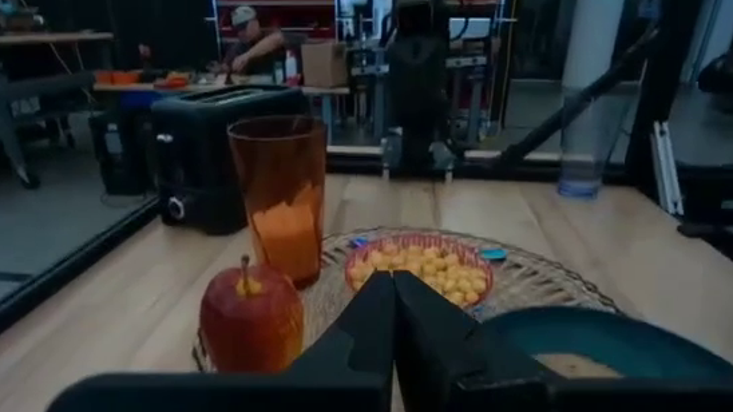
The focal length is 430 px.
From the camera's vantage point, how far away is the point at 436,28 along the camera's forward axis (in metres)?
0.570

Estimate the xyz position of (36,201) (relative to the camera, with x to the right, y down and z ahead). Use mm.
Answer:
(-2293, -32, 2944)

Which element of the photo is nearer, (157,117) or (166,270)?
(166,270)

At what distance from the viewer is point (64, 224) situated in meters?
2.609

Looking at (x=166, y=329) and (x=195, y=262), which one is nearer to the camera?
(x=166, y=329)

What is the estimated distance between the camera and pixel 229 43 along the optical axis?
448.3 cm

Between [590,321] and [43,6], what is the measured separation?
5.495 m

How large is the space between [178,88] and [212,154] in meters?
2.867

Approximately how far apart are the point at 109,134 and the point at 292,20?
2263 millimetres

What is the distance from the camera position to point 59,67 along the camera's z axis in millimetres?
3622

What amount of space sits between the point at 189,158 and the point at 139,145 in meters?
2.835

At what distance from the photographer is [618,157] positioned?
2.551 feet

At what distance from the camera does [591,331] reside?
34.1cm

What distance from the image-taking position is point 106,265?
0.481 m

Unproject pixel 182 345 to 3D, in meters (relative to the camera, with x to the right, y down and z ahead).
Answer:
(-0.156, 0.119, 0.359)

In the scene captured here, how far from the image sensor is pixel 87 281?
451 mm

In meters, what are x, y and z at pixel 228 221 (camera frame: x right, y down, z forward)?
(-0.176, 0.020, 0.547)

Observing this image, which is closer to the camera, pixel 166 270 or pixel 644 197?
pixel 166 270

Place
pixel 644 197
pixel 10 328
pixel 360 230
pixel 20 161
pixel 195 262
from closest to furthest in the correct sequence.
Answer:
pixel 10 328 → pixel 195 262 → pixel 360 230 → pixel 644 197 → pixel 20 161

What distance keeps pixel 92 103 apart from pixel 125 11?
122.9cm

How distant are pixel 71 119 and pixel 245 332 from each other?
4.631m

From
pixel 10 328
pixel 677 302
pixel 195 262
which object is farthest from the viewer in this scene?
pixel 195 262

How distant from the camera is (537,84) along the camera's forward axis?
17.805ft
